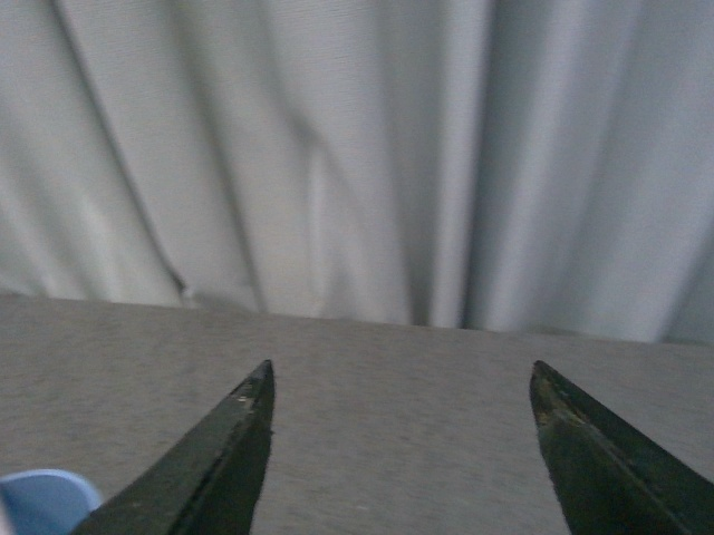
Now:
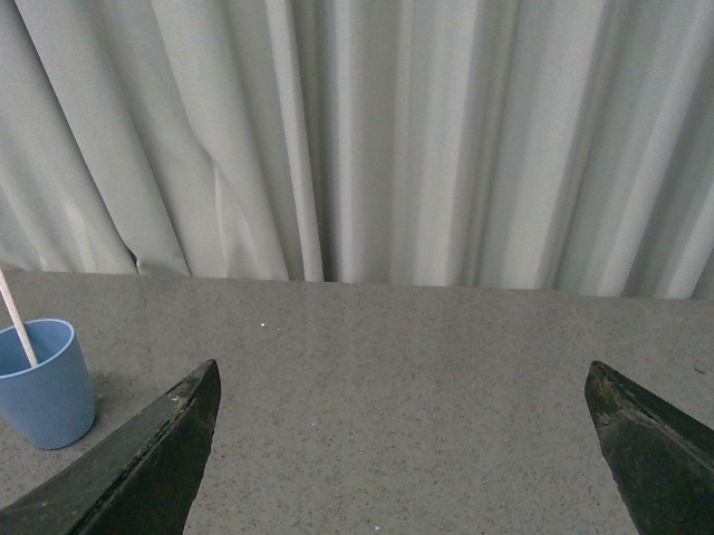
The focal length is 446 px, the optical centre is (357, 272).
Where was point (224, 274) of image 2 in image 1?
[314, 313]
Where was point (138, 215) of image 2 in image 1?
[193, 227]
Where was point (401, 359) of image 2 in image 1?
hidden
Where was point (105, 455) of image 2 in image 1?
on the gripper
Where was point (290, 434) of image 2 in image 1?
out of view
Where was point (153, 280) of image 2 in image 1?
[209, 319]
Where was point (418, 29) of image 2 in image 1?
out of view
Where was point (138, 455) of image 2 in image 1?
on the gripper
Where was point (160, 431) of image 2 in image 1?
on the gripper
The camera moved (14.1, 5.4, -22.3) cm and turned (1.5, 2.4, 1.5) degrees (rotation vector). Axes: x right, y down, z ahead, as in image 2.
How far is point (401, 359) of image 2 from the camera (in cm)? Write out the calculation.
Same point in image 1: hidden, so can't triangulate
Estimated depth ≈ 52.3 cm
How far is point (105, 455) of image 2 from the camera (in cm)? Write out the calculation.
Same point in image 1: it moves with the camera, so can't triangulate
Estimated depth ≈ 6.9 cm
